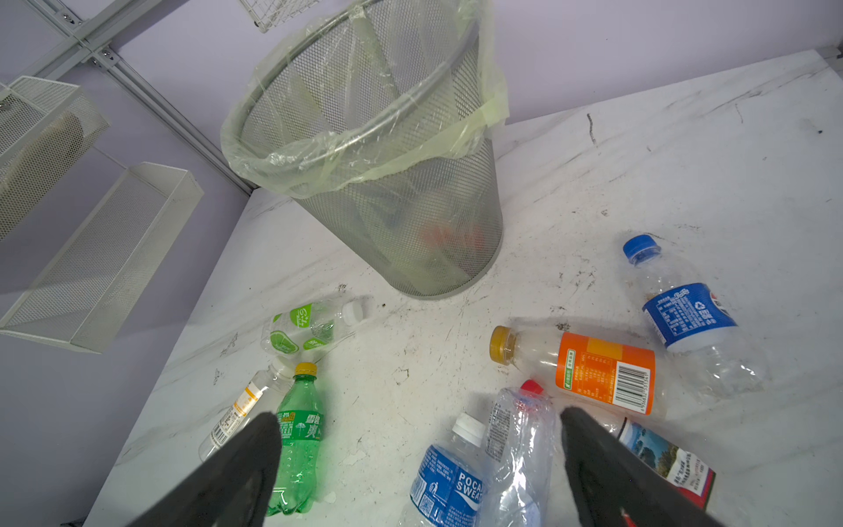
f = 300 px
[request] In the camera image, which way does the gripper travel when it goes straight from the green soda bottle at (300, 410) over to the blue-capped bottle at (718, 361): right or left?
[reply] right
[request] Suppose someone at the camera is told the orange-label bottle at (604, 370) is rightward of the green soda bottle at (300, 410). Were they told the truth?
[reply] yes
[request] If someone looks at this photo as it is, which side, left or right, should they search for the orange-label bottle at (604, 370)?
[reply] right
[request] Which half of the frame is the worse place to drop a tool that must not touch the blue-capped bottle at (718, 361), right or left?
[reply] right
